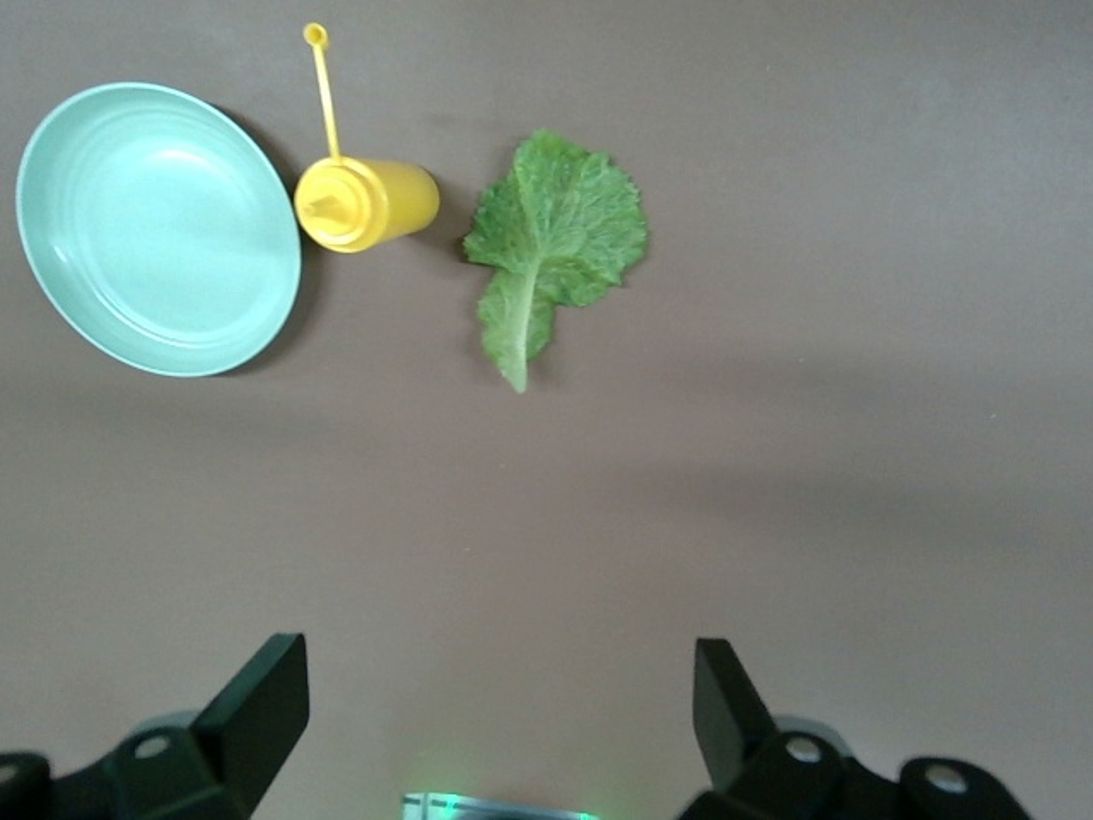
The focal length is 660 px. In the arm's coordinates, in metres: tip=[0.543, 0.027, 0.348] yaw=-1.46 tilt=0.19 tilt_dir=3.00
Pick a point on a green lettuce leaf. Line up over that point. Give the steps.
Green lettuce leaf: pixel (559, 231)
Where the gripper would land: (552, 356)
Gap right in the image ≈ 0.007 m
Gap up in the image ≈ 0.092 m
Image right, in the arm's axes = (cos(yaw), sin(yaw)) = (cos(-1.46), sin(-1.46)) = (0.111, -0.994)
Image up, in the arm's axes = (-sin(yaw), cos(yaw)) = (0.994, 0.111)
Move = gap right × image right + gap up × image up = 0.007 × (0.111, -0.994) + 0.092 × (0.994, 0.111) = (0.092, 0.003) m
Target = tip + move = (0.543, 0.027) + (0.092, 0.003) = (0.635, 0.030) m
Length of the move = √(0.092² + 0.003²) = 0.092 m
Lined up before the move (within 0.02 m)? 0.092 ≥ 0.02, so no
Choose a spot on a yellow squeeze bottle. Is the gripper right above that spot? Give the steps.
Yellow squeeze bottle: pixel (354, 204)
Where the gripper would land: (552, 356)
Gap right in the image ≈ -0.091 m
Gap up in the image ≈ 0.110 m
Image right, in the arm's axes = (cos(yaw), sin(yaw)) = (cos(-1.46), sin(-1.46)) = (0.111, -0.994)
Image up, in the arm's axes = (-sin(yaw), cos(yaw)) = (0.994, 0.111)
Move = gap right × image right + gap up × image up = -0.091 × (0.111, -0.994) + 0.110 × (0.994, 0.111) = (0.099, 0.103) m
Target = tip + move = (0.543, 0.027) + (0.099, 0.103) = (0.642, 0.130) m
Length of the move = √(0.099² + 0.103²) = 0.143 m
Lined up (within 0.02 m)? 0.143 ≥ 0.02, so no
